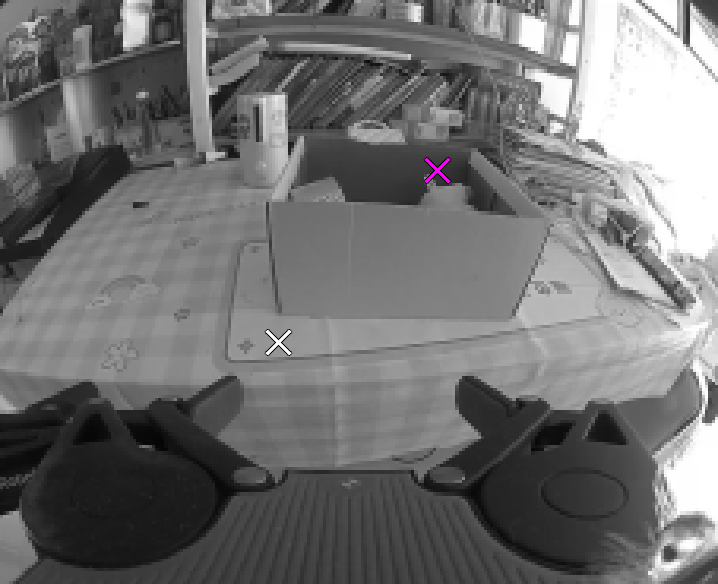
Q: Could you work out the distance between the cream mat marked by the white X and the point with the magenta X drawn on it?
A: In the real scene, the cream mat marked by the white X and the point with the magenta X drawn on it are separated by 31.6 cm, point to point.
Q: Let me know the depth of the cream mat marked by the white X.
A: The cream mat marked by the white X appears at a camera distance of 29.6 cm.
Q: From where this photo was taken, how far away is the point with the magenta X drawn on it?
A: From the lens, the point with the magenta X drawn on it is about 43.1 cm away.
